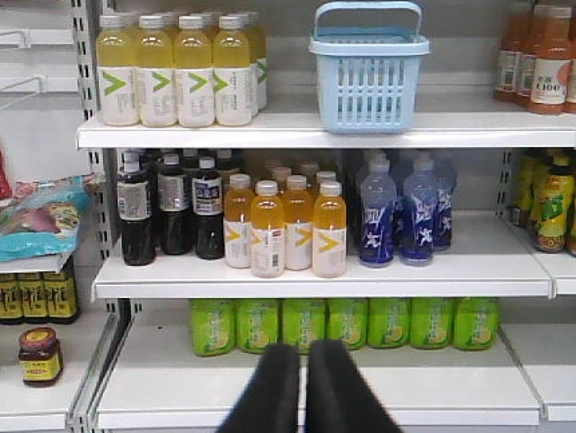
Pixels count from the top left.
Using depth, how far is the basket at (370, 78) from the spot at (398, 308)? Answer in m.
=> 0.586
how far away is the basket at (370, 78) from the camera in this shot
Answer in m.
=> 1.097
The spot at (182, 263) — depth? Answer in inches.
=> 53.0
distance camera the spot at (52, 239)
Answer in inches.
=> 48.7
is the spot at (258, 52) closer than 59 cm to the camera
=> No.
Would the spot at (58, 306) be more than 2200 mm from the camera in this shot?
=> No.
